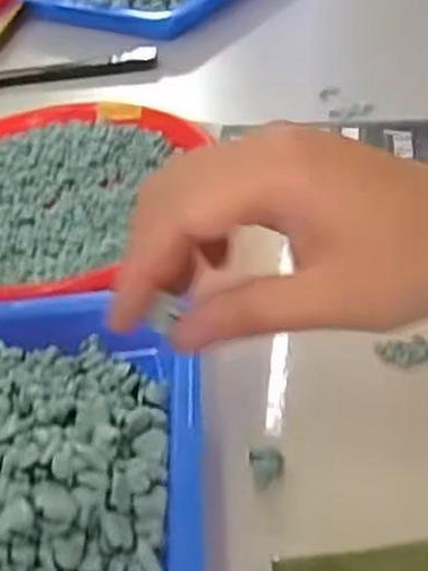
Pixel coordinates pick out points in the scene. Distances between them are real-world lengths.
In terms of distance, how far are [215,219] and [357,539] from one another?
0.420 ft

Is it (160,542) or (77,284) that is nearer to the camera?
(160,542)

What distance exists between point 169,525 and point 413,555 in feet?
0.26

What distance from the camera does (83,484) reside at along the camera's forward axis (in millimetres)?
263

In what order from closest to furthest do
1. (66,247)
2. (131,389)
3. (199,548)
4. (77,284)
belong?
1. (199,548)
2. (131,389)
3. (77,284)
4. (66,247)

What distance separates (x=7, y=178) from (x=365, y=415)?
245 millimetres

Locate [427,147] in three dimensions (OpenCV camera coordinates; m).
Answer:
(0.124, -0.080, 0.491)

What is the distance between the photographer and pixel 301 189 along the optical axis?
0.24 m

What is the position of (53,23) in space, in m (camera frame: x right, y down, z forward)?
(-0.130, -0.212, 0.677)

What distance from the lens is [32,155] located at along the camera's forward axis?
48.4 centimetres

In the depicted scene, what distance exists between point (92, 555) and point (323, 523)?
0.276 ft

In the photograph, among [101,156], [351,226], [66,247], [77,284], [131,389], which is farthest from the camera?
[101,156]

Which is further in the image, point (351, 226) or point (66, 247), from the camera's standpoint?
point (66, 247)

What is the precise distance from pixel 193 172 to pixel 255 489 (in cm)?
12.1

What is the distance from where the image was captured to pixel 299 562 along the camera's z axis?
0.924 ft

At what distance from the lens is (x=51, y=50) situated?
64.1cm

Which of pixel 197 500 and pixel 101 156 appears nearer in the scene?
pixel 197 500

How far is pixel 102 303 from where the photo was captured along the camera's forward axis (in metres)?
0.37

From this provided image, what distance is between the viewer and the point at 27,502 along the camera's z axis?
259 mm

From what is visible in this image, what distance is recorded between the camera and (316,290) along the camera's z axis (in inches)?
9.80

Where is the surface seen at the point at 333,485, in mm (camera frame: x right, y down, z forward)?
(43, 71, 314)

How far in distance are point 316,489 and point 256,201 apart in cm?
12.3

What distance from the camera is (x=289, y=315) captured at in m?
0.25
